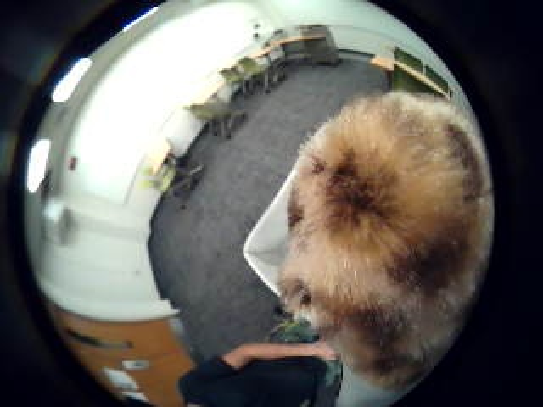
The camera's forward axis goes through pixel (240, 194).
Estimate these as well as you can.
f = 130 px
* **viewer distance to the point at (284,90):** 5.8 ft
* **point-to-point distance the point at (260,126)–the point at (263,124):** 0.2 ft
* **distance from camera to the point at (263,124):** 5.5 ft
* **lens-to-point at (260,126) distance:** 5.6 ft
